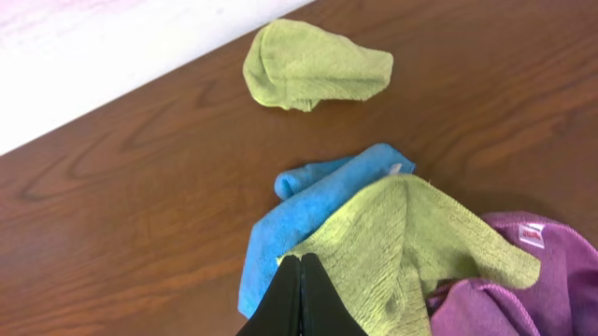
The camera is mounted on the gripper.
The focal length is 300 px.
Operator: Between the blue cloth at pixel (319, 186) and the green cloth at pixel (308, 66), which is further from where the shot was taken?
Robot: green cloth
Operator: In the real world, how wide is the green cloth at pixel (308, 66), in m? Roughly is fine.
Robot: 0.10
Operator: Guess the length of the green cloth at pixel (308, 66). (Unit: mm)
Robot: 193
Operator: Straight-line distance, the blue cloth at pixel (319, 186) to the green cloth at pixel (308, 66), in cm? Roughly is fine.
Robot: 16
